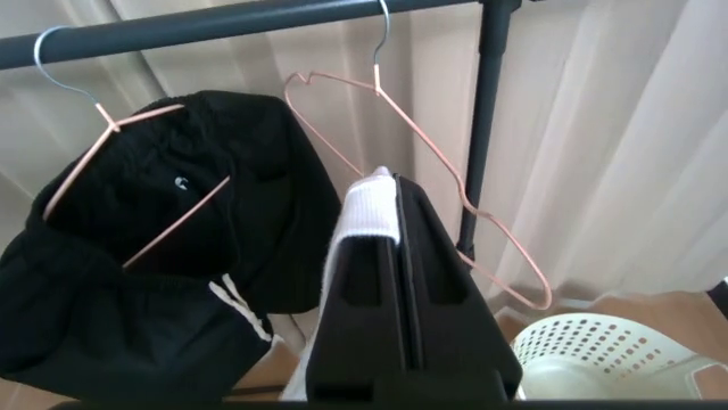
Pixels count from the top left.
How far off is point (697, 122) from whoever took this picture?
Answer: 70.9 centimeters
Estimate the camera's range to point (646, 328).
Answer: 95.6 centimeters
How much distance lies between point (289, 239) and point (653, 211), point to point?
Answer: 92.1 centimeters
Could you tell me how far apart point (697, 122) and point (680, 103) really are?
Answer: 8.4 centimeters
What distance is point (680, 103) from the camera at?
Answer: 66.8 centimeters
